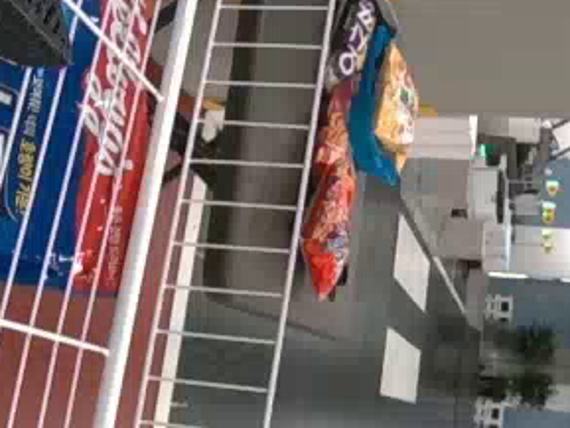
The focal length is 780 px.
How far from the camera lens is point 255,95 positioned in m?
1.15

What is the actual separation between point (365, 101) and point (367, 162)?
170mm

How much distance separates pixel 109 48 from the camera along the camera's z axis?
47.5 centimetres

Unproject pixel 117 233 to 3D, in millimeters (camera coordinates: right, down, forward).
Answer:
(-100, 13, 487)

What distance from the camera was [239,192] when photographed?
111.0 cm

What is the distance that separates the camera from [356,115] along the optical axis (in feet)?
4.99

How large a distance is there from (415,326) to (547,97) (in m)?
5.28

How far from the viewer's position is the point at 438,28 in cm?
190.8

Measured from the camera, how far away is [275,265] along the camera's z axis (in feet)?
4.08

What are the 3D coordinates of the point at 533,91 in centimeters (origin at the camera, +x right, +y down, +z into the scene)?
(68.7, -34.1, 211.2)

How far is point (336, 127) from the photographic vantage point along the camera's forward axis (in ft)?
4.60

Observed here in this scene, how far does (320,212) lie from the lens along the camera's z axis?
51.07 inches

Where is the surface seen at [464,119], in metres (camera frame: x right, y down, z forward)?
(0.577, -0.305, 2.473)

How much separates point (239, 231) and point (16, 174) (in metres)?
0.68

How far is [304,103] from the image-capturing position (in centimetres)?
133.6
